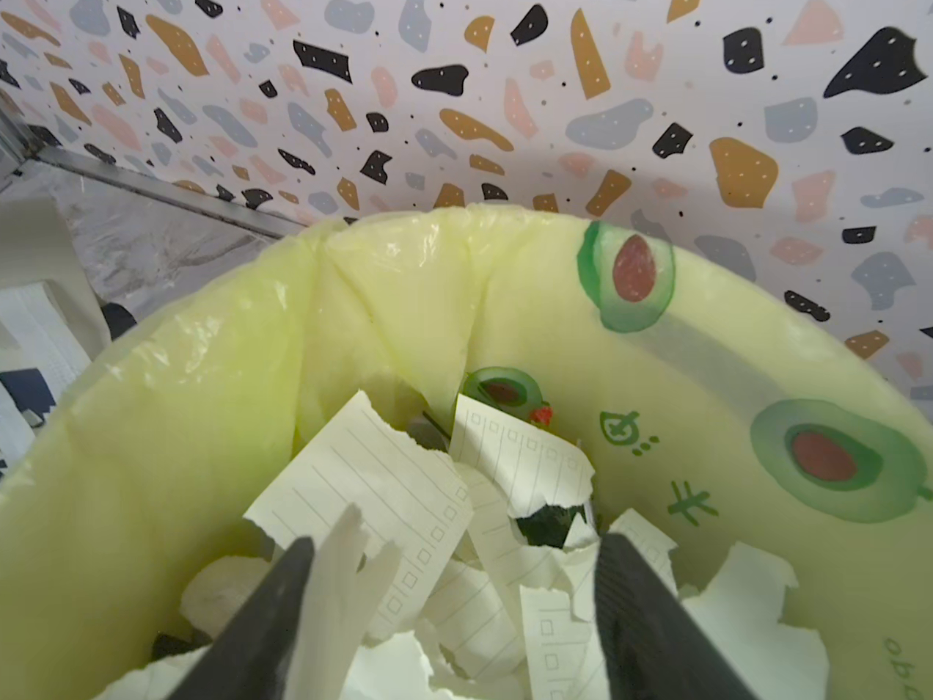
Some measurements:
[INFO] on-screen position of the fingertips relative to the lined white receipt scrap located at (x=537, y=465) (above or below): below
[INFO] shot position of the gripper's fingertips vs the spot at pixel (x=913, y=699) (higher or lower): higher
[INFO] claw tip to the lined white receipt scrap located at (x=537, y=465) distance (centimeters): 13.8
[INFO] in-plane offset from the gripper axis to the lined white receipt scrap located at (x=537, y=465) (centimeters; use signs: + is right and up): (3.4, -8.4)
